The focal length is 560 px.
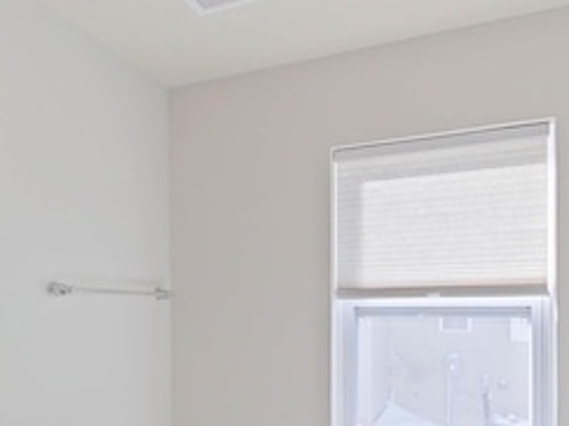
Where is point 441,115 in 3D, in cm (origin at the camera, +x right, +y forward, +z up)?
(54, 218, 31)

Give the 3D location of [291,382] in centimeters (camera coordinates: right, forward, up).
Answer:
(2, 219, -70)

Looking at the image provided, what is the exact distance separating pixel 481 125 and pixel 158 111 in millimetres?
1290

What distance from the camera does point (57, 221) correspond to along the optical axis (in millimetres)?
1819

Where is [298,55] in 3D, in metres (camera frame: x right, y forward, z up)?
(0.03, 2.34, 0.57)

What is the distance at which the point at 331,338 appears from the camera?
2165 mm

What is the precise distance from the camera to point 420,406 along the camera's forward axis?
2102mm

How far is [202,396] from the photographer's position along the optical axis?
2308mm

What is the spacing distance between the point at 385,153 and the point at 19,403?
1.55m

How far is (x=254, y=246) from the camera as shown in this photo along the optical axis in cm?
234

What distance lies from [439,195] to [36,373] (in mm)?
1528

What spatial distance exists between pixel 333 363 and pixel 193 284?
2.29 feet

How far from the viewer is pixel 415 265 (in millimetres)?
2145

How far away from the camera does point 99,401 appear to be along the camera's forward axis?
6.25 feet

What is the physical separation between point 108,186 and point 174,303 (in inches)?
24.1

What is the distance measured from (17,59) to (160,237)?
0.91 meters

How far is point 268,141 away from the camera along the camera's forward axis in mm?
2395

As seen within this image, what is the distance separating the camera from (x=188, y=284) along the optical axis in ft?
7.91
